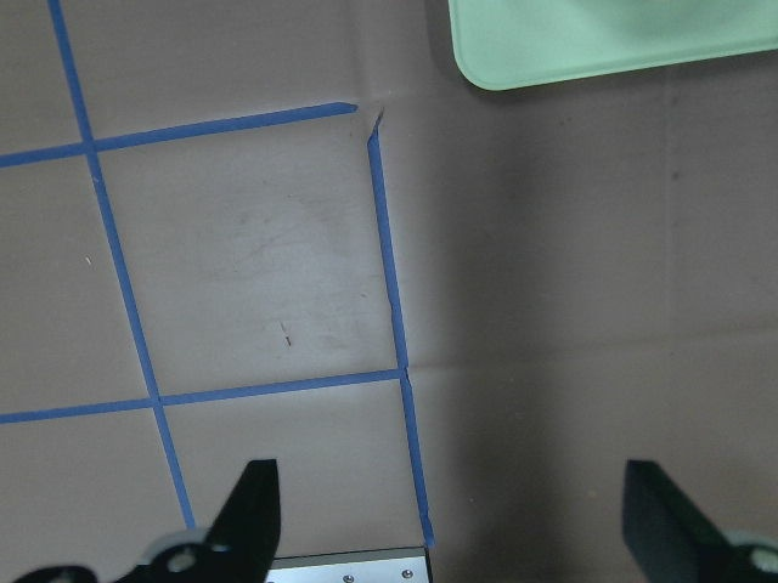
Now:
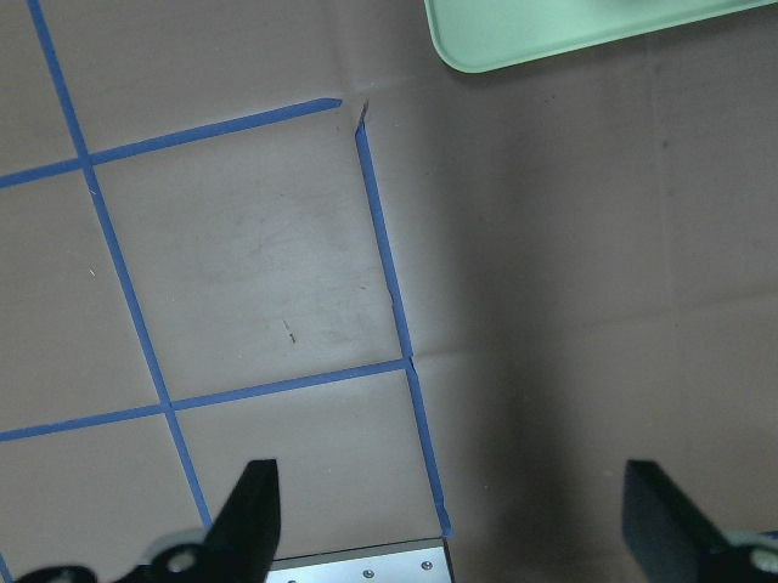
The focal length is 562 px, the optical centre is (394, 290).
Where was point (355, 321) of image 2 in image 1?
[353, 328]
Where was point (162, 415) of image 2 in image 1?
[150, 410]
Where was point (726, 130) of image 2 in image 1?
[736, 166]
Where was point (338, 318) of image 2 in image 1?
[336, 324]
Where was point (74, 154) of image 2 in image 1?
[79, 139]
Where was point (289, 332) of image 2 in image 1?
[286, 334]
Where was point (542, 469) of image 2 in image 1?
[528, 486]
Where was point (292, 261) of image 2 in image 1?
[294, 264]
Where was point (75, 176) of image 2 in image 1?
[78, 161]
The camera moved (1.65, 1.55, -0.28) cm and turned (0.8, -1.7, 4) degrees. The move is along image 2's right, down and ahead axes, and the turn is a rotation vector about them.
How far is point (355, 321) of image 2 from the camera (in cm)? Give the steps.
Match in image 1: (353, 328)
Lens distortion: small
Without the rotation = (353, 328) rotated by (-0.8, 1.7, -4) degrees = (373, 338)
Shift in x = 373 − 355 = 18 px
Pixels from centre = 373 − 394 = -21 px
Depth = (focal length × move right − pixels from centre × move ahead) / shift = (562 × 1.65 − (-21) × (-0.28)) / 18 = (927.3 − 5.88) / 18 = 921.42 / 18 = 51.2 cm
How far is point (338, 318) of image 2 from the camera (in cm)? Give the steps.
Match in image 1: (336, 324)
Lens distortion: small
Without the rotation = (336, 324) rotated by (-0.8, 1.7, -4) degrees = (356, 335)
Shift in x = 356 − 338 = 18 px
Pixels from centre = 356 − 394 = -38 px
Depth = (focal length × move right − pixels from centre × move ahead) / shift = (562 × 1.65 − (-38) × (-0.28)) / 18 = (927.3 − 10.64) / 18 = 916.66 / 18 = 50.9 cm
